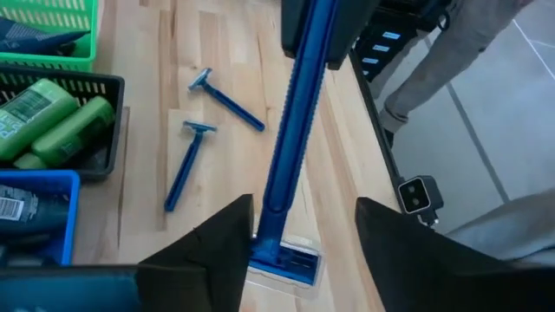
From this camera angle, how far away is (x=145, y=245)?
0.928 ft

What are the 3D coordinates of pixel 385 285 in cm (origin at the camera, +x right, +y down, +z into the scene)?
(3.1, 3.8, 8.3)

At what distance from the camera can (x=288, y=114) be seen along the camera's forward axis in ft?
0.29

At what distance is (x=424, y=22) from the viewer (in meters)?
0.66

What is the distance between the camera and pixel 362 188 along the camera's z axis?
40.7 centimetres

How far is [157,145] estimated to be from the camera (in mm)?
333

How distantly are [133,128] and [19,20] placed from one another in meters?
0.19

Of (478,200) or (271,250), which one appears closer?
(271,250)

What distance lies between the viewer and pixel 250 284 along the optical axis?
30.0 cm

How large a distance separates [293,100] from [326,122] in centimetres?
36.1

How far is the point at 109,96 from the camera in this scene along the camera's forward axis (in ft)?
1.00

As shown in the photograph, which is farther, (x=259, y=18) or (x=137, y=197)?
(x=259, y=18)

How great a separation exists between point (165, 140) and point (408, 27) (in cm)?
62.2

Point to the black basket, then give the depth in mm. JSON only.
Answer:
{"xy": [96, 82], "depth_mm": 291}

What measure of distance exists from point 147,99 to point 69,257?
0.681ft

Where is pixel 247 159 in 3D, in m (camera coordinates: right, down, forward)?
(-0.042, 0.001, 0.365)

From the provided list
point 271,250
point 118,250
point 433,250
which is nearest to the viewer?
point 433,250

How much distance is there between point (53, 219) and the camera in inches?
9.27
